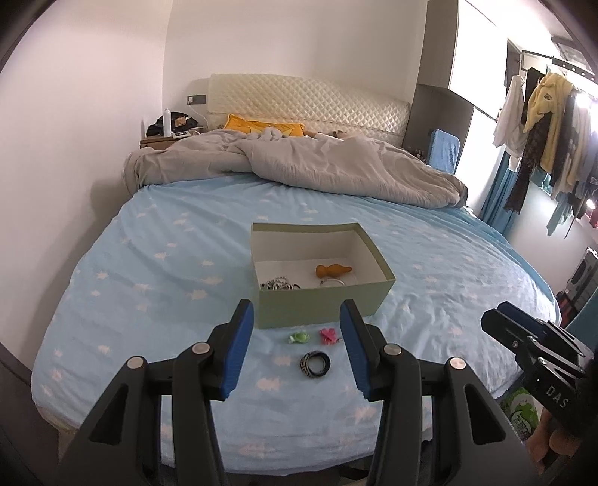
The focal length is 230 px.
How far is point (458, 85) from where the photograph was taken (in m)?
1.134

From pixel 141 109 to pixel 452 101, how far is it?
8.185ft

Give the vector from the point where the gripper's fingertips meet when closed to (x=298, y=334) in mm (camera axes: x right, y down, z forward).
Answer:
(5, 116, 246)

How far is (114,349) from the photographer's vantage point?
0.279 metres

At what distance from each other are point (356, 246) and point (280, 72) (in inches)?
67.69

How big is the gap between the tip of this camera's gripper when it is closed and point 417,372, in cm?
8.1

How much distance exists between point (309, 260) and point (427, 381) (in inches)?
18.85

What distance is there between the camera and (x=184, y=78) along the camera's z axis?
4.500ft

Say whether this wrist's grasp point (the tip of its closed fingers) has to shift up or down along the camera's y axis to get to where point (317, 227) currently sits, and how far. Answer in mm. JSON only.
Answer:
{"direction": "up", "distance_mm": 73}

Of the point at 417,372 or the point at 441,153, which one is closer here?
the point at 417,372

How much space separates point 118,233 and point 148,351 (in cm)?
41.3

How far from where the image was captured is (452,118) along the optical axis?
4.658 ft

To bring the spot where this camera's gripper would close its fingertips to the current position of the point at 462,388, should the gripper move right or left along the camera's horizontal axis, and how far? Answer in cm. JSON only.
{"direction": "right", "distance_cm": 5.7}

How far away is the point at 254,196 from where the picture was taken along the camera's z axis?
768 mm

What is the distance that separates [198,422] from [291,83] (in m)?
1.944

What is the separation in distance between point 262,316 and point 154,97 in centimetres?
194.5

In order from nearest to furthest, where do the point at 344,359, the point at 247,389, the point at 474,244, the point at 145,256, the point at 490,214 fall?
the point at 247,389, the point at 344,359, the point at 145,256, the point at 474,244, the point at 490,214

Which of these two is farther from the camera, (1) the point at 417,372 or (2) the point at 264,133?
(2) the point at 264,133

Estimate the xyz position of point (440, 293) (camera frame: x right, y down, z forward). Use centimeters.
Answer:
(37.4, 12.2, 50.0)

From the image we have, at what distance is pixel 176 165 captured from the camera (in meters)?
0.748

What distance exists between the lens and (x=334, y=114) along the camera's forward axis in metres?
1.642

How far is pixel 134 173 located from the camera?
74.5 centimetres

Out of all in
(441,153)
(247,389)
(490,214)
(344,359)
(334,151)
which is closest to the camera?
(247,389)

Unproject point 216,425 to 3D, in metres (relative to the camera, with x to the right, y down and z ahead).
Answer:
(-0.111, 0.251, 0.233)

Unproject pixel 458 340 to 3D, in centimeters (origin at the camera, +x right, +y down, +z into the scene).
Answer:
(35.6, 20.7, 37.9)

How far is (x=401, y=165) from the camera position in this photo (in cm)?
112.2

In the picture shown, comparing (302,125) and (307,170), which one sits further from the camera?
(302,125)
